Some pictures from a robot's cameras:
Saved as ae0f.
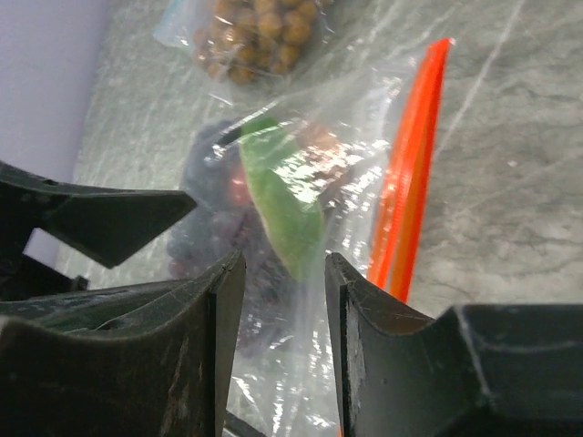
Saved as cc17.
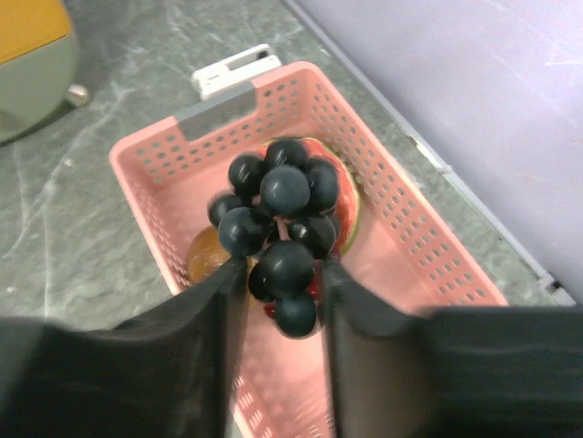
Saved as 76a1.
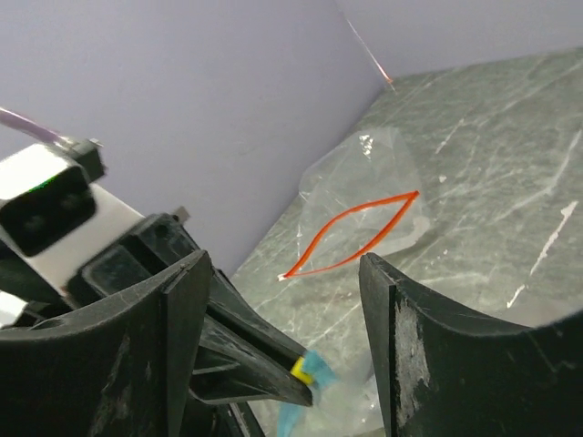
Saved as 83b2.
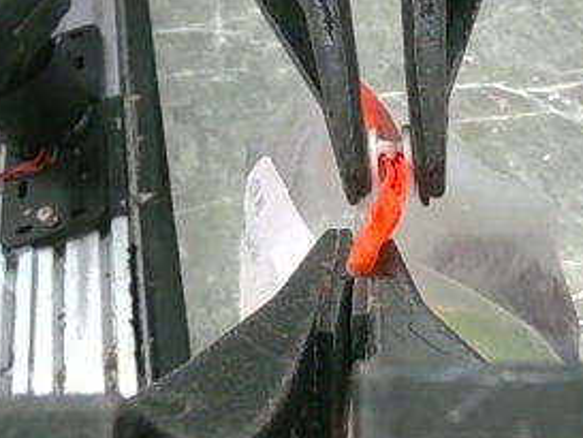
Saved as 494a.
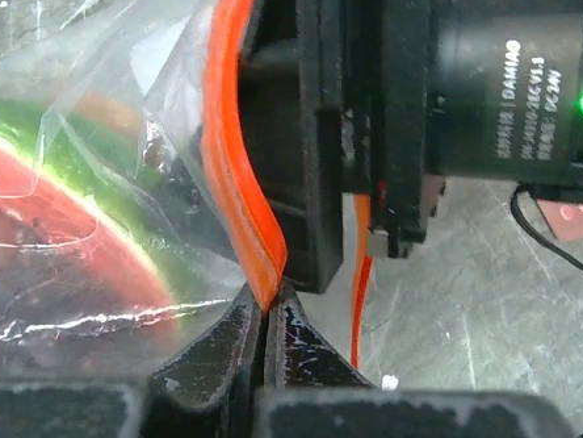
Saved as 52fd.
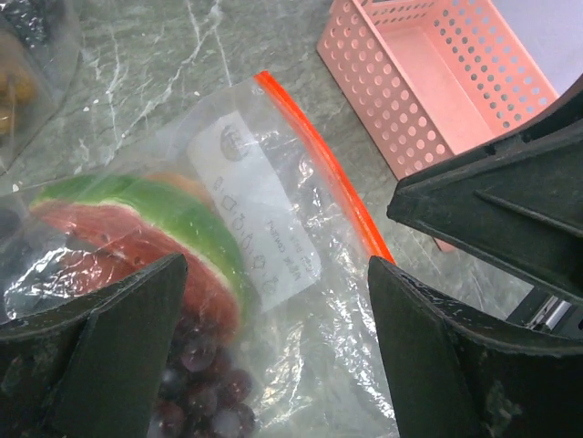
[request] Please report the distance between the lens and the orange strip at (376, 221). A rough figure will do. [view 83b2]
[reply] I'd estimate 14 cm.
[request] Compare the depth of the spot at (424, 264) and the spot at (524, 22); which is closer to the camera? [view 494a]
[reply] It's the spot at (524, 22).
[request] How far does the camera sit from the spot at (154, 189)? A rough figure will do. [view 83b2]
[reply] It's 55 cm away.
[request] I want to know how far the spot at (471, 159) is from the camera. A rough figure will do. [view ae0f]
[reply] 25 cm, roughly.
